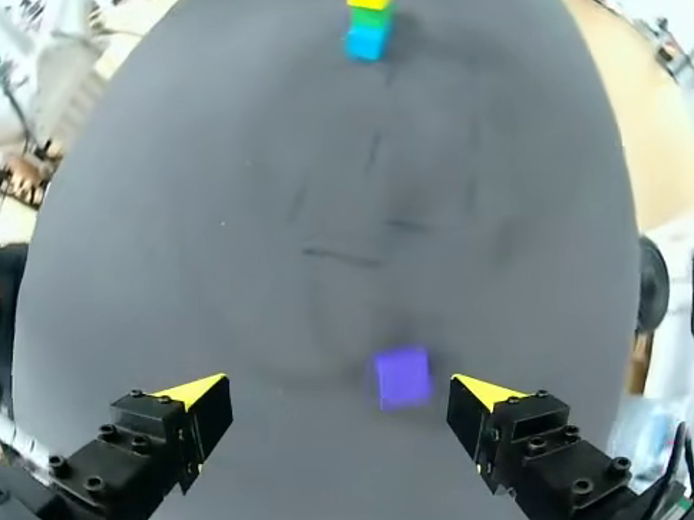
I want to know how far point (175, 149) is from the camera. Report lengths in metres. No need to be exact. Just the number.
0.24
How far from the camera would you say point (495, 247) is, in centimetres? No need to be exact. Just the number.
21
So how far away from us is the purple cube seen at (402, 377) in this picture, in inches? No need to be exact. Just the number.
6
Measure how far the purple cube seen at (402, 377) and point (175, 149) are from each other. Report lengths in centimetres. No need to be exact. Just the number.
27
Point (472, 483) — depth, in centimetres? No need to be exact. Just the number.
17
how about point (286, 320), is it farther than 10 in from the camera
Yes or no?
No.
